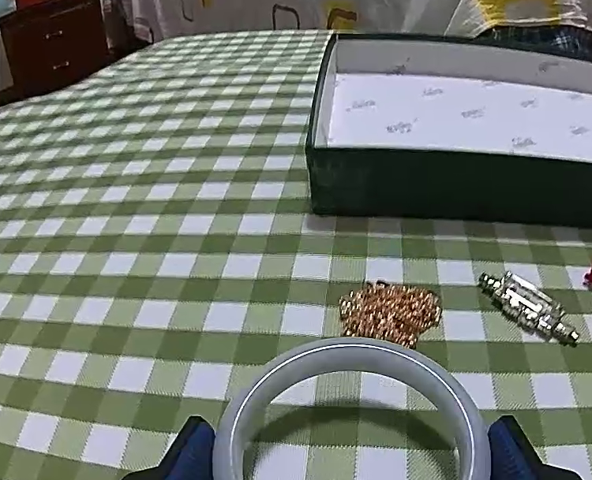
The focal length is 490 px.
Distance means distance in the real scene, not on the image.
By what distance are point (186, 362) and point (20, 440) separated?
0.222 ft

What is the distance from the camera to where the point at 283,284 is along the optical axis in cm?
18.8

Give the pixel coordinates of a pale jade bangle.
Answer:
[350, 463]

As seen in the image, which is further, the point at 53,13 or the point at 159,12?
the point at 53,13

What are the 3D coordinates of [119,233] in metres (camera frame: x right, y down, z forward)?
(-0.086, -0.005, 0.226)

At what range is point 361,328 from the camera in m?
0.160

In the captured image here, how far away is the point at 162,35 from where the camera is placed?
1.551 meters

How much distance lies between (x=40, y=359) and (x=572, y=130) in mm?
336

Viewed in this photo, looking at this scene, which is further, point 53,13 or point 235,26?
point 53,13

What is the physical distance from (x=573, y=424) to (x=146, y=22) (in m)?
1.900

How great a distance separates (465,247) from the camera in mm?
199

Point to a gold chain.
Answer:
(392, 312)

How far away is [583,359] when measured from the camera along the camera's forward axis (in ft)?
0.482

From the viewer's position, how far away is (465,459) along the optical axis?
106 mm

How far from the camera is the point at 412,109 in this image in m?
0.314

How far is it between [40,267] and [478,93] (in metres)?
0.311

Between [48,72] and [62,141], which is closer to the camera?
[62,141]

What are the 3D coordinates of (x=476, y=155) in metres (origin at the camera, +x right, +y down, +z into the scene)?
(0.074, -0.037, 0.191)

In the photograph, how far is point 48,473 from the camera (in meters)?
0.128
